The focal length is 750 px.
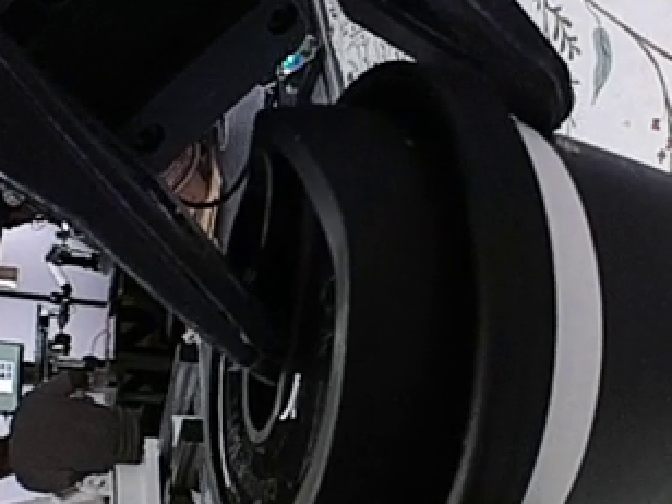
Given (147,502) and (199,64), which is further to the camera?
(147,502)

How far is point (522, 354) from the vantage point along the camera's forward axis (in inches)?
3.13

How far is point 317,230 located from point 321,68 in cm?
46.0

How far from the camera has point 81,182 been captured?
10.5 centimetres

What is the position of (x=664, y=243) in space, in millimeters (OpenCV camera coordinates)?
(45, -1, 95)

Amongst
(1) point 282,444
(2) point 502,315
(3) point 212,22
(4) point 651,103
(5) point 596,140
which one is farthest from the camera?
(5) point 596,140

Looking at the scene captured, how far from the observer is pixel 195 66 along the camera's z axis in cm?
15.4

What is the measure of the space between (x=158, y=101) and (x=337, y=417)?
0.095 meters

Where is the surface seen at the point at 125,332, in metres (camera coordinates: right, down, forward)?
(-1.081, 0.416, 3.711)

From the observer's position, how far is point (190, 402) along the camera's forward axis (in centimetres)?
94.8

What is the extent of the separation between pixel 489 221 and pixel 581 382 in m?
0.022

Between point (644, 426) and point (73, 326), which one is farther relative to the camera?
point (73, 326)

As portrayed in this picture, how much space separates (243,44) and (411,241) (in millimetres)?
91

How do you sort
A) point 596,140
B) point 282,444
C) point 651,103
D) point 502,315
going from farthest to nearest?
point 596,140 > point 651,103 > point 282,444 > point 502,315

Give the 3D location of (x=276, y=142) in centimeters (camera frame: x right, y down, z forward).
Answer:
(-0.8, -1.5, 10.3)

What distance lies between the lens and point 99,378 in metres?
3.298

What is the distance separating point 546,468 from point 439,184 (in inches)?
1.43

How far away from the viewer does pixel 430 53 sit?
13.0 centimetres

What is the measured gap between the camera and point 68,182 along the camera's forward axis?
0.105 meters

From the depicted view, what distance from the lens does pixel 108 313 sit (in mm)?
3741

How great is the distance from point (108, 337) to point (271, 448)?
12.413ft

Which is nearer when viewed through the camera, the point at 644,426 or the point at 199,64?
the point at 644,426

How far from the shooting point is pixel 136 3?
0.454 feet
